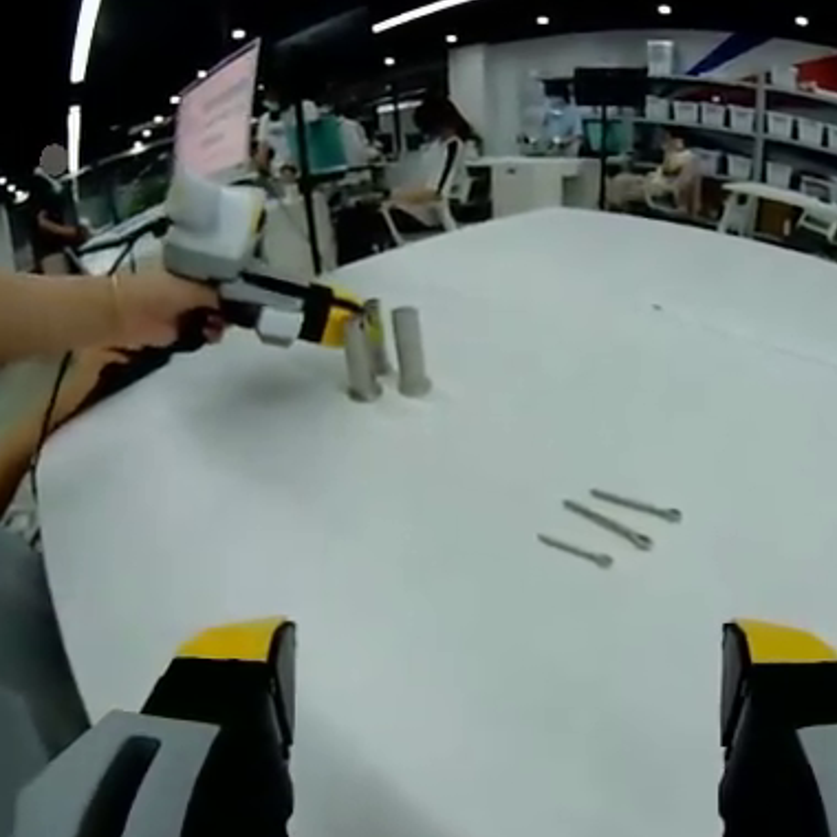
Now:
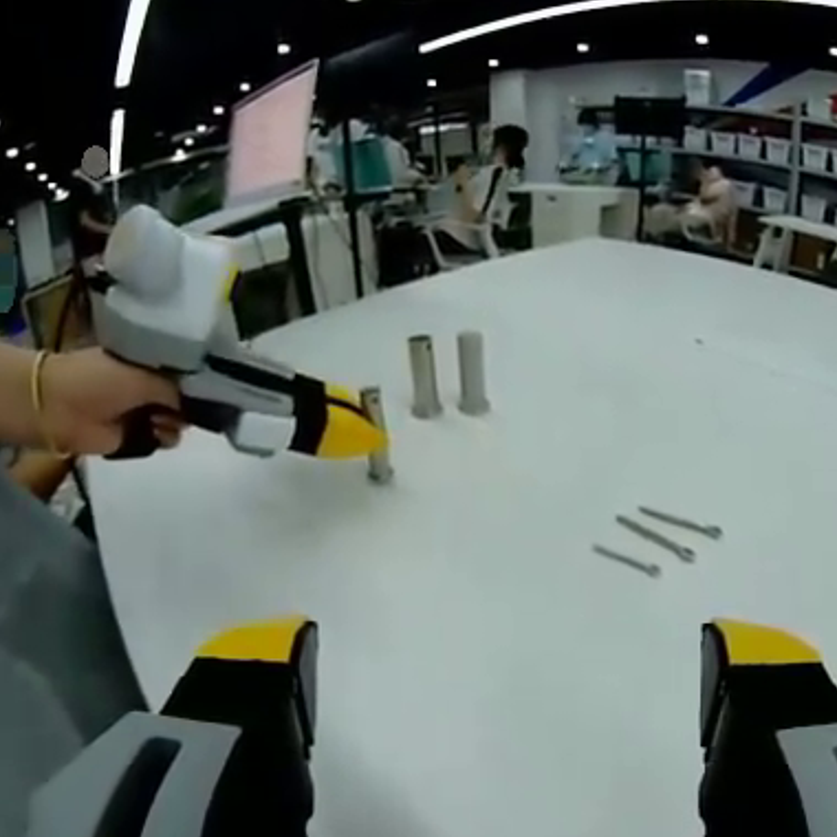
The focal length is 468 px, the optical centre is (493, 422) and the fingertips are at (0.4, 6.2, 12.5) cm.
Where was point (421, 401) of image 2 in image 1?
[357, 384]
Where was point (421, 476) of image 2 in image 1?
[364, 461]
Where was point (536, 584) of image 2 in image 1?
[477, 579]
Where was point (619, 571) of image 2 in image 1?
[566, 561]
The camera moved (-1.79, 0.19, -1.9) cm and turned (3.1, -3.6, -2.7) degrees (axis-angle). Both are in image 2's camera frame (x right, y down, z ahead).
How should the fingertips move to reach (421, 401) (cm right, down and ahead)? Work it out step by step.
Same point in image 1: (357, 384)
Lens distortion: too large to triangulate
Estimated depth ≈ 37.0 cm
Right of the camera = (x - centre x) * depth / focal length = (421 - 493) * 37.0 / 468 = -5.7 cm
Down from the camera = (y - centre y) * depth / focal length = (401 - 422) * 37.0 / 468 = -1.7 cm
Offset = (right, down, depth) - fingertips = (-5.7, -1.7, 37.0) - (0.4, 6.2, 12.5) = (-6.1, -7.9, 24.5) cm
Between the fingers? no
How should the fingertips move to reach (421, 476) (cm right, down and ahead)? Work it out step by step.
Same point in image 1: (364, 461)
Lens distortion: too large to triangulate
Estimated depth ≈ 30.8 cm
Right of the camera = (x - centre x) * depth / focal length = (421 - 493) * 30.8 / 468 = -4.7 cm
Down from the camera = (y - centre y) * depth / focal length = (476 - 422) * 30.8 / 468 = 3.6 cm
Offset = (right, down, depth) - fingertips = (-4.7, 3.6, 30.8) - (0.4, 6.2, 12.5) = (-5.1, -2.6, 18.3) cm
Between the fingers? no
